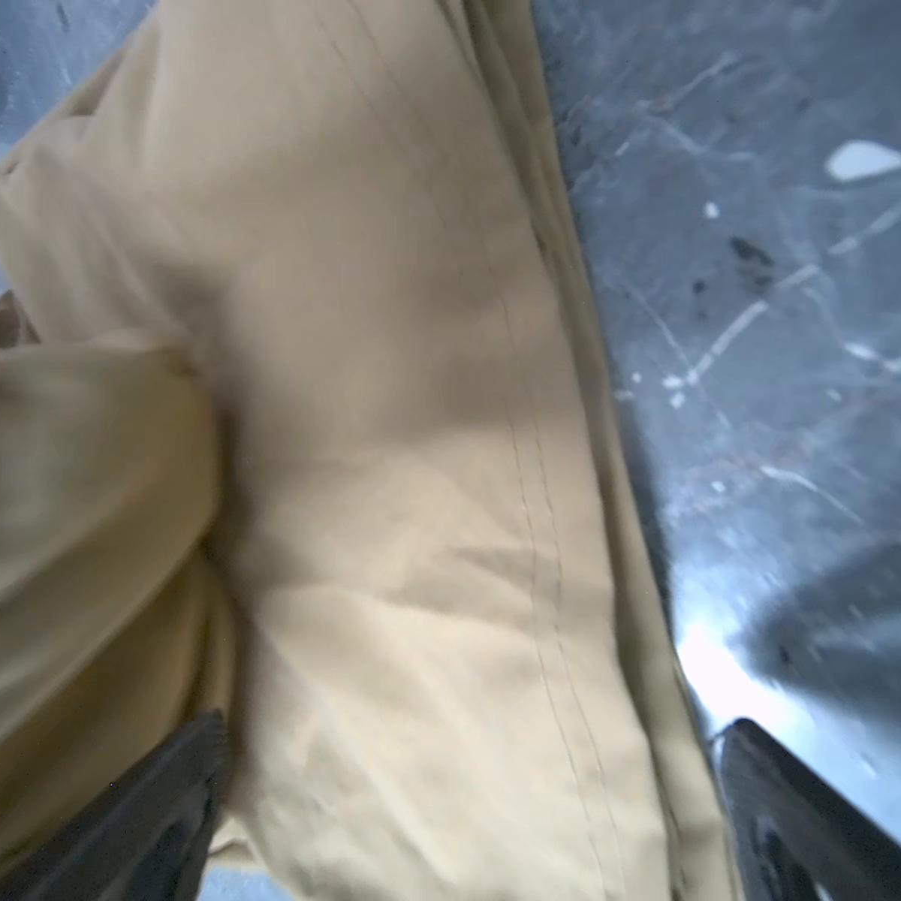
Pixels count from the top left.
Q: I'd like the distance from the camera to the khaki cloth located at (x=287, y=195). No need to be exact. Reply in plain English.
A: The range from the camera to the khaki cloth located at (x=287, y=195) is 0.12 m.
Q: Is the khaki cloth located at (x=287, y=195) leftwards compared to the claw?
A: Yep.
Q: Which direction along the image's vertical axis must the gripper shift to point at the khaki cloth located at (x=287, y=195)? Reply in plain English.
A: For pointing at the khaki cloth located at (x=287, y=195), the required shift in the wrist image is up.
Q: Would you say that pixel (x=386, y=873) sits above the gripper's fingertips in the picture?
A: Nope.
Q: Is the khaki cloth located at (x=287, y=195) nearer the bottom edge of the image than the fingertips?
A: Nope.
